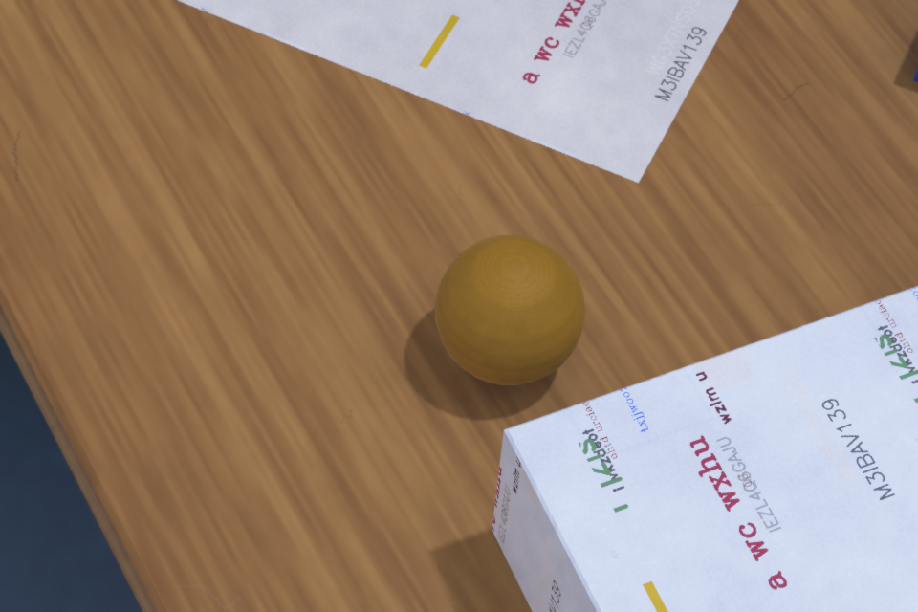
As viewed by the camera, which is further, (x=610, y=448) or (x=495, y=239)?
(x=495, y=239)

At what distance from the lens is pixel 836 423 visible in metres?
0.54

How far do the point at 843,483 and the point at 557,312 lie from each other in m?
0.10

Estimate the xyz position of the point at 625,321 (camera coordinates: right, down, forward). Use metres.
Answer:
(0.049, 0.005, 0.625)

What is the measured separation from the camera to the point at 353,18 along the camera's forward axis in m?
0.69

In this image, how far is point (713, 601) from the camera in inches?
20.17

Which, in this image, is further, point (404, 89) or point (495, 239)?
point (404, 89)

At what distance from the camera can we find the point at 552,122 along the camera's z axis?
2.188 ft

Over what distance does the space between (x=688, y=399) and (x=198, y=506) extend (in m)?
0.14

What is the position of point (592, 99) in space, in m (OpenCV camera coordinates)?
(0.043, -0.066, 0.673)

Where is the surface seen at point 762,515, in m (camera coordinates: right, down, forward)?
(0.076, 0.052, 0.526)

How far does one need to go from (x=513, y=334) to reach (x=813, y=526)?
0.10 m

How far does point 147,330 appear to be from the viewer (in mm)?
615

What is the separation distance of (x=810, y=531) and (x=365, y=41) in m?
0.24

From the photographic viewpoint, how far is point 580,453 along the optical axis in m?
0.53

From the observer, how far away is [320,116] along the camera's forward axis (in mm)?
665

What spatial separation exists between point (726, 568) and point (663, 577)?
1.6cm

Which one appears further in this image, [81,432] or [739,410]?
[81,432]

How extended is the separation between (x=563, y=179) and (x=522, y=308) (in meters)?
0.09

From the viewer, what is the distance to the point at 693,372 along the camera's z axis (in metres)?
0.55

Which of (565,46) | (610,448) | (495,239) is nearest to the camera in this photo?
(610,448)

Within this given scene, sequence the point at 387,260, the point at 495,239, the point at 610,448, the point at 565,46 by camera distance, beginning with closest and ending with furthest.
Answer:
the point at 610,448
the point at 495,239
the point at 387,260
the point at 565,46

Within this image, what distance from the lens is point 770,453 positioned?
0.54 meters
